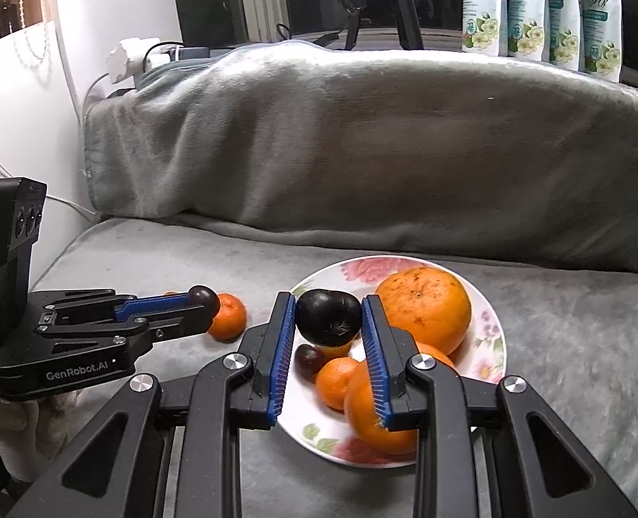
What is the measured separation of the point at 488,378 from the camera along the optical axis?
178 millimetres

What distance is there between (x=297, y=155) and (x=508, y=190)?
0.202 m

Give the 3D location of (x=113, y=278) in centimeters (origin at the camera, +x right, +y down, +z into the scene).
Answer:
(-27.2, 3.3, 34.6)

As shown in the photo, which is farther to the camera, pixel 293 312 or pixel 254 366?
pixel 293 312

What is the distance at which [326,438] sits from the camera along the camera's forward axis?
171mm

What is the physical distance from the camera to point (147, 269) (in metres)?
0.353

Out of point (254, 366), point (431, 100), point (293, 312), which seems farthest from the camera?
point (431, 100)

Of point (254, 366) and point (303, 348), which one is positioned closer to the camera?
point (254, 366)

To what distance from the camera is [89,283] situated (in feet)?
1.127

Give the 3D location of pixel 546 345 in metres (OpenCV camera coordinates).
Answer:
(0.191, 0.080, 0.204)

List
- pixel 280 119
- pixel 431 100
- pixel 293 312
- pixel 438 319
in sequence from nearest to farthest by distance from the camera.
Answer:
pixel 293 312
pixel 438 319
pixel 431 100
pixel 280 119

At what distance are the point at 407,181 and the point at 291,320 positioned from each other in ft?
0.672

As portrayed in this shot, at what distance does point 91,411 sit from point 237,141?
316 millimetres

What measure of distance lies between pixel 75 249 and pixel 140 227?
0.144 m

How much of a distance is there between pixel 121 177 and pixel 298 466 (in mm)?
461

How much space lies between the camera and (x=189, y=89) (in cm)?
27.7

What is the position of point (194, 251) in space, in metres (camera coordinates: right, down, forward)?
(-0.157, -0.007, 0.367)

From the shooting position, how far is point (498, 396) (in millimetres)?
69

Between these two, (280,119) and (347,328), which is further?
(280,119)

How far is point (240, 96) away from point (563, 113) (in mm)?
298

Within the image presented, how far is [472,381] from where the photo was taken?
77 millimetres

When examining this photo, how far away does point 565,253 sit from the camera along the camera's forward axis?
0.821 ft

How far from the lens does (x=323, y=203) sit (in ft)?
1.034
